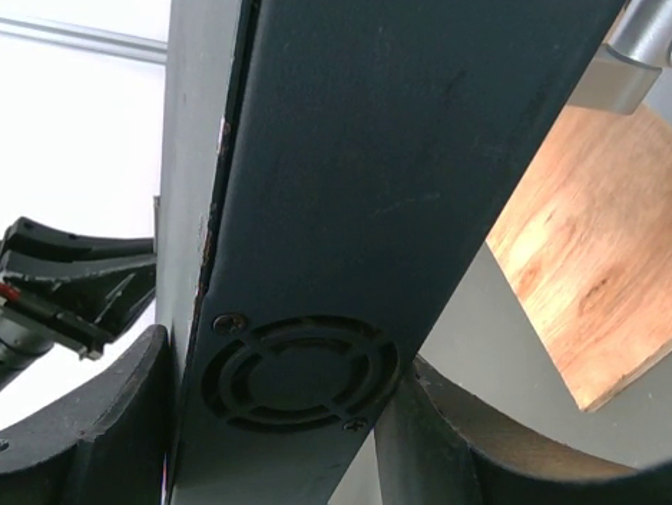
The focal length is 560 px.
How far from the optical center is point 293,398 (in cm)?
10.7

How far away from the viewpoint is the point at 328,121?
67 mm

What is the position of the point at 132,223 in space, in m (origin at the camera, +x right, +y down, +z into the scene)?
(-0.344, -0.050, 0.927)

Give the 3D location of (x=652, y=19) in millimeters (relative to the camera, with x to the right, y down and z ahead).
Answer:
(159, -117, 293)

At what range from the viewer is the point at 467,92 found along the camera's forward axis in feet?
0.224

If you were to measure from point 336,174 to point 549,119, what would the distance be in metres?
0.028

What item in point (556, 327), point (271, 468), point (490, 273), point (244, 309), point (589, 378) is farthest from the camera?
point (490, 273)

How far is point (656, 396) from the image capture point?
14.14 inches

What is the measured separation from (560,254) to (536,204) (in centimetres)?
5.0

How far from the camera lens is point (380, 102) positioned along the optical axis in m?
0.067

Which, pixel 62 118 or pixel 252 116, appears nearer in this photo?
pixel 252 116

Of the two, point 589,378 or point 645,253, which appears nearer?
point 645,253

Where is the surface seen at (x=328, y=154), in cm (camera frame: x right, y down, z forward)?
(-0.1, -1.2, 7.0)

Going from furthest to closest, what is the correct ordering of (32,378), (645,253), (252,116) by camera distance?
(32,378) → (645,253) → (252,116)

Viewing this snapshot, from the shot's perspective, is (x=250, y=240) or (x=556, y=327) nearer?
(x=250, y=240)

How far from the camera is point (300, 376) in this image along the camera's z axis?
4.05 inches

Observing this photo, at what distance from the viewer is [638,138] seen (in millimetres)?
379

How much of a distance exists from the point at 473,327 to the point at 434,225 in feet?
1.548

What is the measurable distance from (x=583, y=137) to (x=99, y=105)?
0.766 m

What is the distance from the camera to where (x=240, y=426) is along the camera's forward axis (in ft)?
0.364

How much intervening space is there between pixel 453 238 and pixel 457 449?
0.098ft

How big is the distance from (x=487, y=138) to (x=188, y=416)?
74mm

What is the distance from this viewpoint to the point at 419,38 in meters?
0.062
